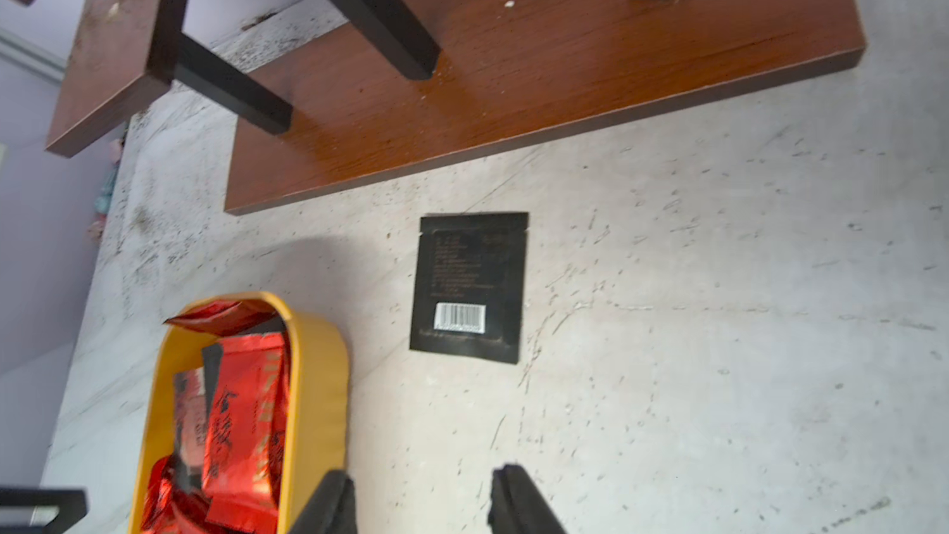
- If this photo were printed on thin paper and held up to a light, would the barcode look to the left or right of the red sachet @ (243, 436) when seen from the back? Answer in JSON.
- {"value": "left"}
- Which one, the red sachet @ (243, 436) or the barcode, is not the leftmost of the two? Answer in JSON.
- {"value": "the barcode"}
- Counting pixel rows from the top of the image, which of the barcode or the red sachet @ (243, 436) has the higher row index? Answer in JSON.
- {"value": "the red sachet"}
